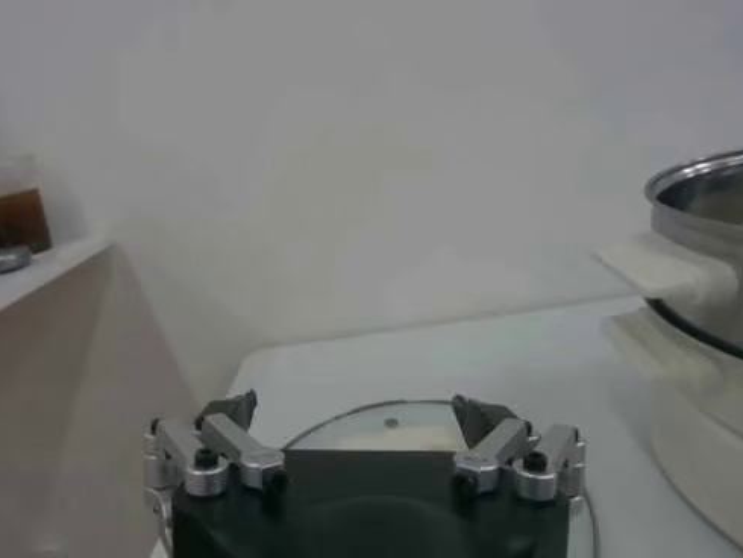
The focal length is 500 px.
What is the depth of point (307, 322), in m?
0.724
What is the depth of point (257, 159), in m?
0.659
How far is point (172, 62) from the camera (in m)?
0.630
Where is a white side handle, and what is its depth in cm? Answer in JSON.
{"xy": [666, 270], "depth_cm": 28.8}
